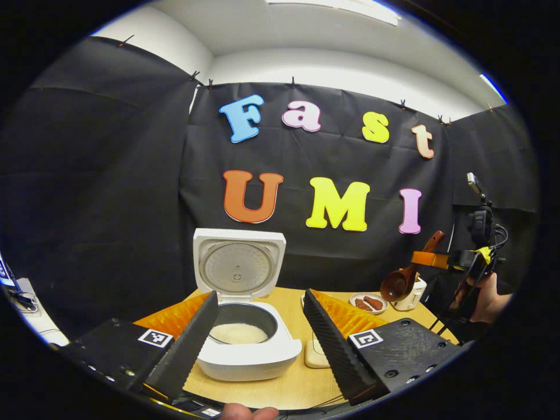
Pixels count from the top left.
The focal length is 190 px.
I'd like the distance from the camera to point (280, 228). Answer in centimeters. 90.8
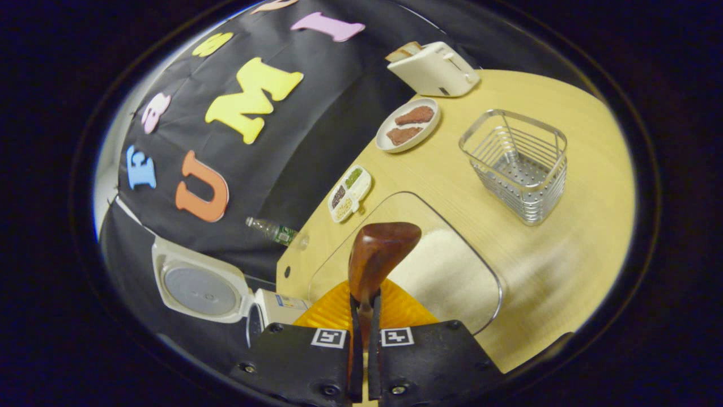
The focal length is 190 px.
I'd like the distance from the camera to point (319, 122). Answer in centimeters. 59.1
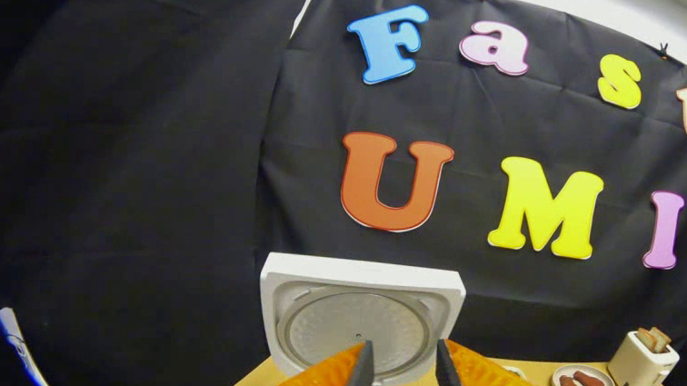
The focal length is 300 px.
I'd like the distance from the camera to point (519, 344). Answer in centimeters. 61.5
